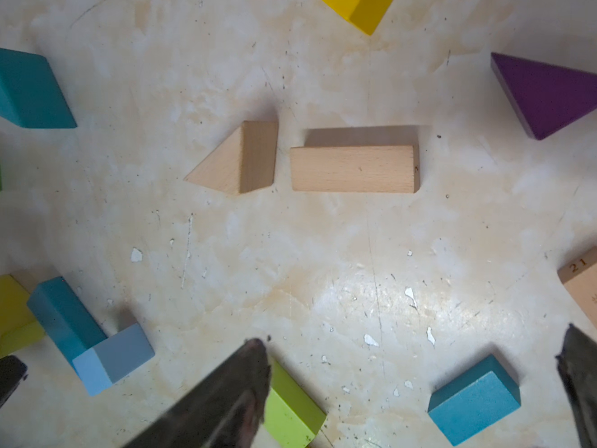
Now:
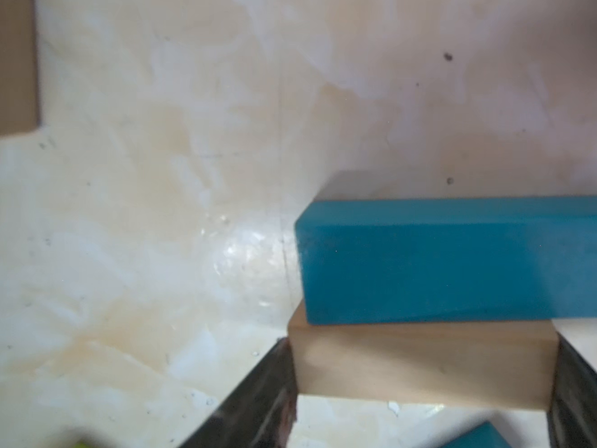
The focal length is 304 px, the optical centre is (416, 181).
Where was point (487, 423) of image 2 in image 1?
[491, 355]
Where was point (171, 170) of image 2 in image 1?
[321, 199]
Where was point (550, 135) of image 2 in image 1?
[496, 168]
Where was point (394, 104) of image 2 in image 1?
[416, 160]
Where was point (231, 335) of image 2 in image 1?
[343, 287]
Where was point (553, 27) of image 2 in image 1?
[487, 117]
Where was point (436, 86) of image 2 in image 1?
[435, 150]
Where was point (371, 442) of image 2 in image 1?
[419, 364]
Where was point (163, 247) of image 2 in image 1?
[315, 237]
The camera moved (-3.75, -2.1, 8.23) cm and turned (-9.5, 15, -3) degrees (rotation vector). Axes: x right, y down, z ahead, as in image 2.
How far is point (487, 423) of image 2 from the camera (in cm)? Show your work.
Same point in image 1: (491, 355)
Lens distortion: small, but non-square pixels can throw off triangulation
Depth ≈ 11.5 cm
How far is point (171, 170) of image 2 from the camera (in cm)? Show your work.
Same point in image 1: (321, 199)
Lens distortion: small
Without the rotation = (321, 199) rotated by (9.5, -15, 3) degrees = (223, 139)
Parallax in x = 223 − 171 = 52 px
Pixels from centre = 223 − 416 = -193 px
Depth = (focal length × move right − pixels from centre × move ahead) / parallax = (304 × (-3.75) − (-193) × 8.23) / 52 = (-1140 − (-1588.39)) / 52 = 448.39 / 52 = 8.6 cm
